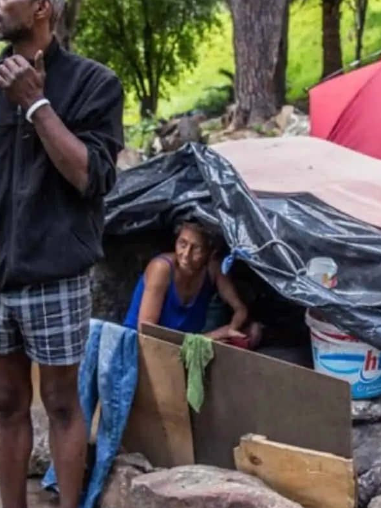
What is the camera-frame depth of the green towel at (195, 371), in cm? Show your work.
Edge pixels: (197, 334), (197, 413)
Actual size across the view ≈ 27.0 cm
Size in pixels = 413 - 334 = 79 px
Focal length ≈ 900 px
Distance from the camera = focal length · actual size / size in pixels = 900 · 27.0 / 79 = 307.6 cm
